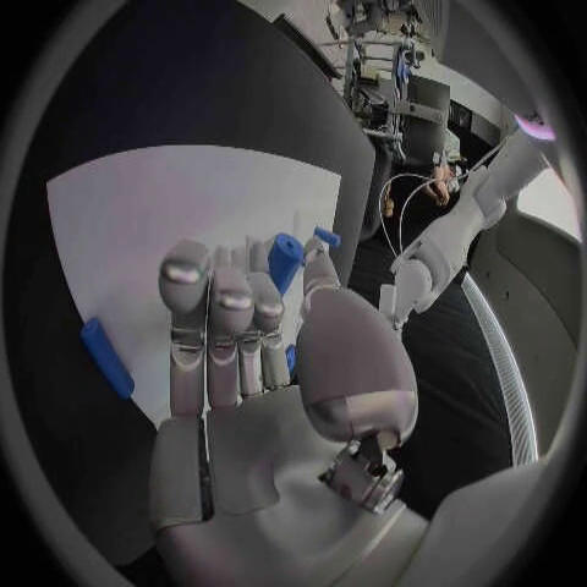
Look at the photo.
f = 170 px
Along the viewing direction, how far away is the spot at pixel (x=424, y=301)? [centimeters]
28.3 cm from the camera.

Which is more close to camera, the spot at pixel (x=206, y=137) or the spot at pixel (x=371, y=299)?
Going with the spot at pixel (x=206, y=137).

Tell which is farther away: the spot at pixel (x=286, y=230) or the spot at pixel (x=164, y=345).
My answer is the spot at pixel (x=286, y=230).

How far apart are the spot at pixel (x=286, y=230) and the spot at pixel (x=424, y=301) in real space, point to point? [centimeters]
31.6 cm or so.

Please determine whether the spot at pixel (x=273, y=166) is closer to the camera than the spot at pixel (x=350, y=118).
Yes

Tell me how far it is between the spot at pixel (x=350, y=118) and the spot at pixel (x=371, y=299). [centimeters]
It comes to 139.4 cm.

